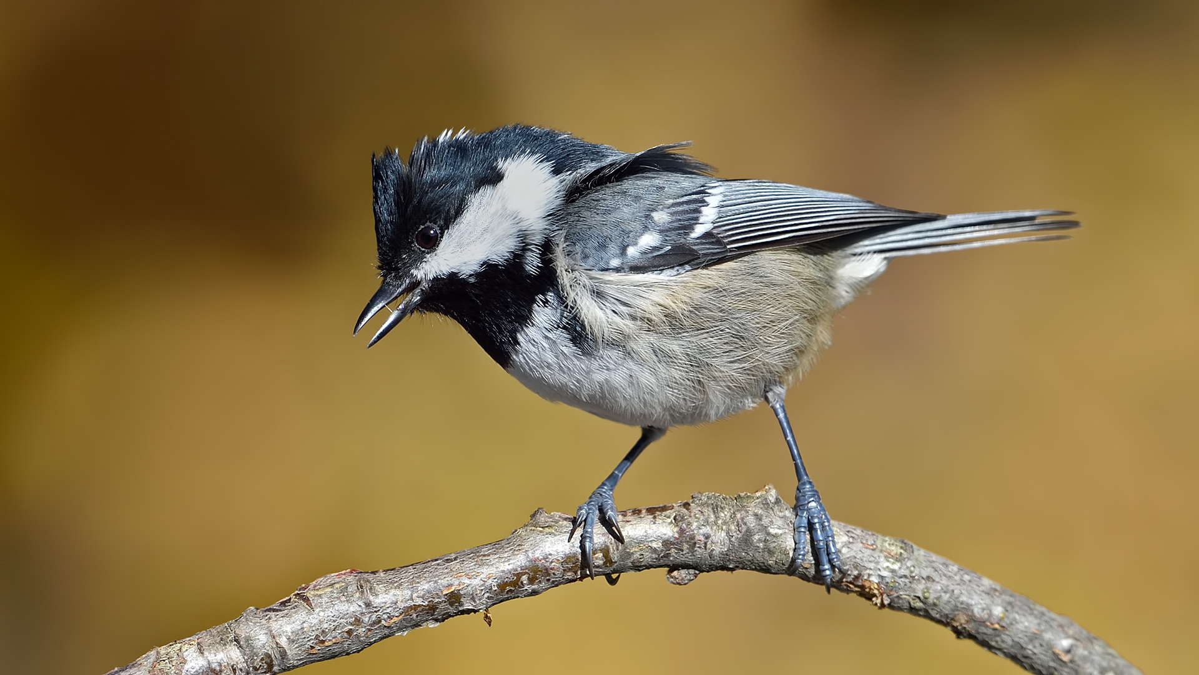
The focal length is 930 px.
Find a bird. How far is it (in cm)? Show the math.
Location: (642, 280)
Edge pixels: (378, 238), (1061, 238)
Apparent size = 1061 − 378 = 683 px
Actual size ≈ 9.6 cm
Distance from the camera = focal length × actual size / apparent size = 930 × 9.6 / 683 = 13.1 cm
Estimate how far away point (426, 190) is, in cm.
12.7
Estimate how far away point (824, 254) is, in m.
0.149
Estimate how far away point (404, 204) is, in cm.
12.7
